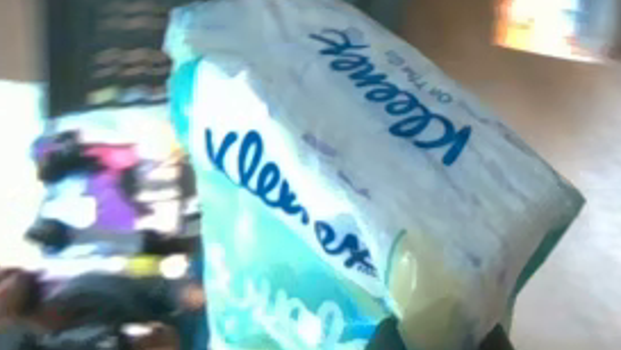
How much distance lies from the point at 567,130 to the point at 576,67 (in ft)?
0.110

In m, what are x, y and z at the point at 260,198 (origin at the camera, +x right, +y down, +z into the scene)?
(-0.007, 0.003, 0.112)

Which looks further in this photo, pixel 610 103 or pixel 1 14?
pixel 1 14

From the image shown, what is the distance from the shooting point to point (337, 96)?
110 millimetres

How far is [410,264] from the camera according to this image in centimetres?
9.0

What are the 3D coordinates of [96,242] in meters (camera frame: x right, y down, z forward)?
(-0.657, 0.202, 2.517)

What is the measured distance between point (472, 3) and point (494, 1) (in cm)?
3.3

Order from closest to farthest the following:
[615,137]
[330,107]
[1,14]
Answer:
[330,107], [615,137], [1,14]

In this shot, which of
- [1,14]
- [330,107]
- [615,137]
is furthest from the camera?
[1,14]

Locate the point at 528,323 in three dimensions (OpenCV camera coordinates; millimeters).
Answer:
(124, 84, 415)

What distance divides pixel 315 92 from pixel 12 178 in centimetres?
252.4

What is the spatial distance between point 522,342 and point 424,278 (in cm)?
36.0

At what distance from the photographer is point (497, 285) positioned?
8.9 cm

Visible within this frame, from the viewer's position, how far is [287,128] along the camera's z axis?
105mm

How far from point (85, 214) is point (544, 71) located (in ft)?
7.388

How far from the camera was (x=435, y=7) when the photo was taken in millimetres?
547

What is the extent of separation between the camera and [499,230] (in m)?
0.094

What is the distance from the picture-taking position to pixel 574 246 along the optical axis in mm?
365

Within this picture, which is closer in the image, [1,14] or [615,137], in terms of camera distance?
[615,137]

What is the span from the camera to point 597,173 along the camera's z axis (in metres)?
0.344

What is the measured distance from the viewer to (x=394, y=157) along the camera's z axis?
4.03 inches
